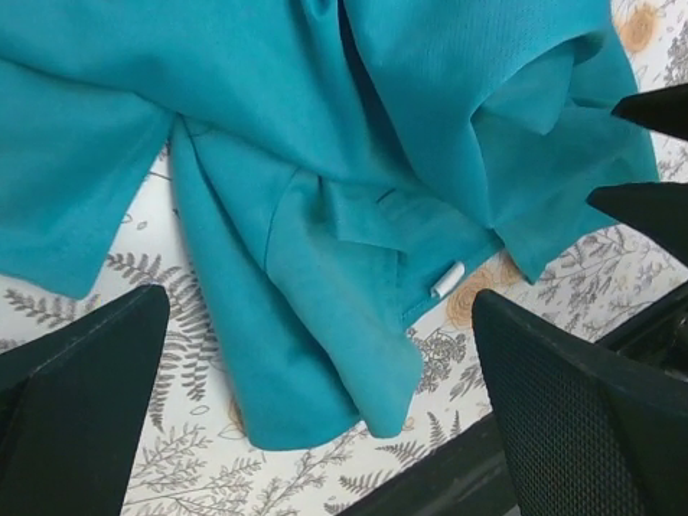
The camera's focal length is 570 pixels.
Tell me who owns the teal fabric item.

The photo can't tell me who owns it.

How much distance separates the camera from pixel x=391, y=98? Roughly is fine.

The camera depth at pixel x=391, y=98 is 21 centimetres.

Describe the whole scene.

A crumpled teal piece of fabric, probably a garment, lies spread over a white surface printed with ferns, leafy sprigs and tan round shapes. Black gripper parts reach in from the lower left, the lower right and the right edge. A dark strip runs along the lower right, beyond the edge of the printed surface.

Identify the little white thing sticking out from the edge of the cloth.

A small fabric label or tag

